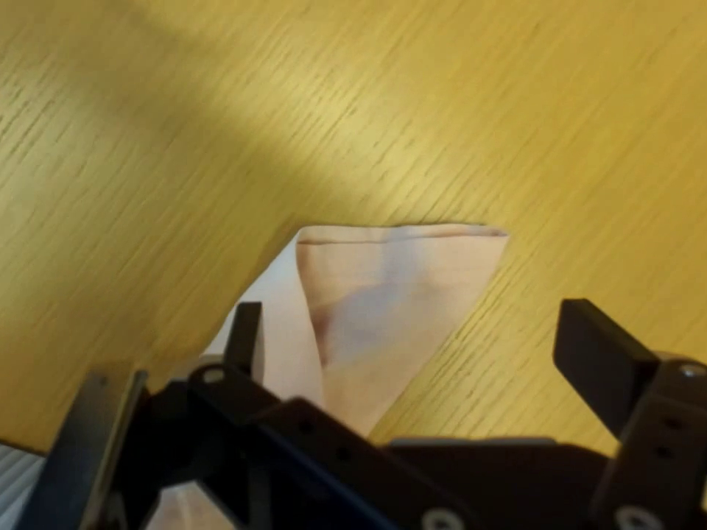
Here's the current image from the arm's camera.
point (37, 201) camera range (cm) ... 23
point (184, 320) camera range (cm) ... 25
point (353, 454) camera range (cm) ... 9
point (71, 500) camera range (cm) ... 8
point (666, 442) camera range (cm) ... 9
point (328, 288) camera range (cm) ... 25
